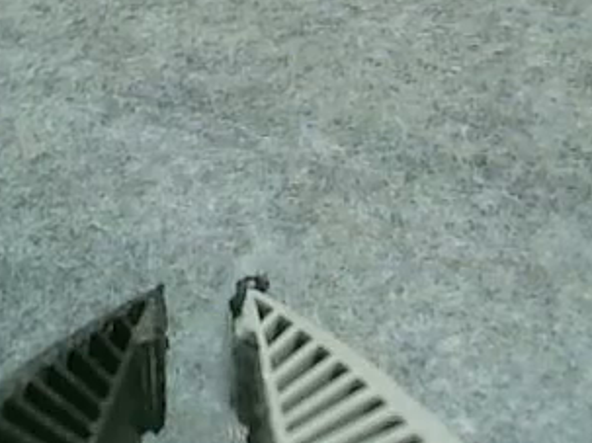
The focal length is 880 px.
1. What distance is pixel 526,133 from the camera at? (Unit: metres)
roughly 0.218 metres
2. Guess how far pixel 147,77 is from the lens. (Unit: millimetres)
roughly 238 millimetres
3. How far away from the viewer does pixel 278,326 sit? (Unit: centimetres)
roughly 12.6 centimetres
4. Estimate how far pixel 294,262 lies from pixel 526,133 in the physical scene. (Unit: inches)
roughly 2.5 inches
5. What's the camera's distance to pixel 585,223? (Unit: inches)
roughly 8.1 inches
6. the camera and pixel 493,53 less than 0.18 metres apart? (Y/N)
N
